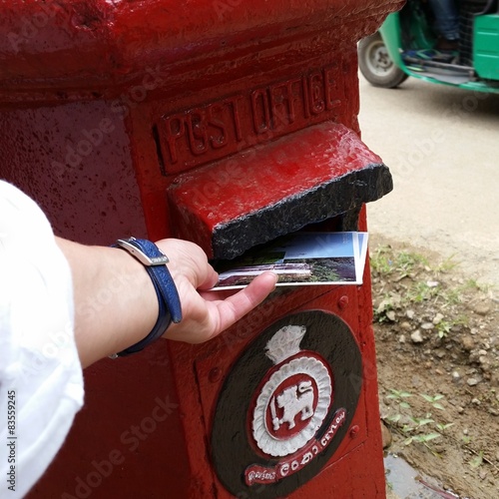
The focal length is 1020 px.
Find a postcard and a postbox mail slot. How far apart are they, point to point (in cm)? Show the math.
Postcard: pixel (299, 261), depth ≈ 83.6 cm
Postbox mail slot: pixel (275, 190), depth ≈ 81.3 cm
Offset across the image ≈ 6.1 cm
Depth offset = 83.6 - 81.3 = 2.3 cm
Total distance = sqrt(offset across the image^2 + depth offset^2) = sqrt(6.1^2 + 2.3^2) = 6.5 cm
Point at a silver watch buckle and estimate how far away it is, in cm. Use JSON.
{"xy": [142, 253], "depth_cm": 73.0}
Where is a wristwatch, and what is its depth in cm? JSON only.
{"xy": [160, 285], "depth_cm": 72.1}
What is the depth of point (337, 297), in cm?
96.5
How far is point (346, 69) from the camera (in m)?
0.895
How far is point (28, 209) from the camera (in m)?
0.655
